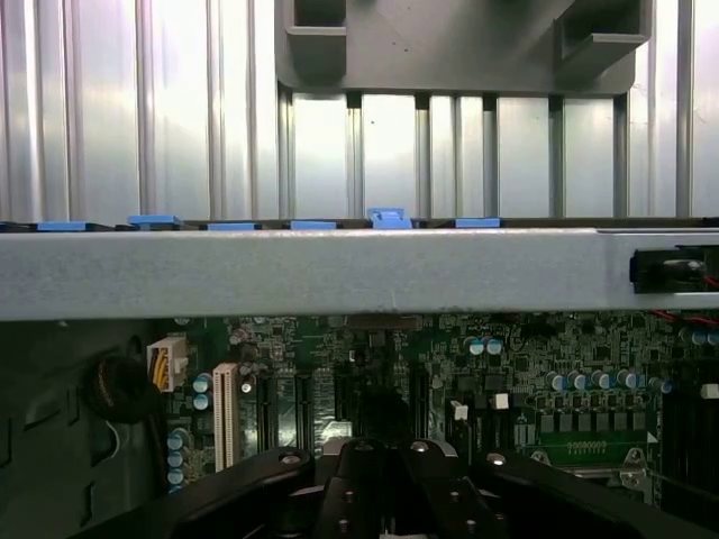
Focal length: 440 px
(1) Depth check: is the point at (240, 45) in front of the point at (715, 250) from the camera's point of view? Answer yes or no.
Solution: No
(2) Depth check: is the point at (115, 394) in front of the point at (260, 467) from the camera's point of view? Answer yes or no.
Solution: No
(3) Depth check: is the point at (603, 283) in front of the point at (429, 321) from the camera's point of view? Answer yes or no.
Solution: Yes
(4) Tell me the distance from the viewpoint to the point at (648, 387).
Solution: About 245 millimeters
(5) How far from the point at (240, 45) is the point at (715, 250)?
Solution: About 246 millimeters
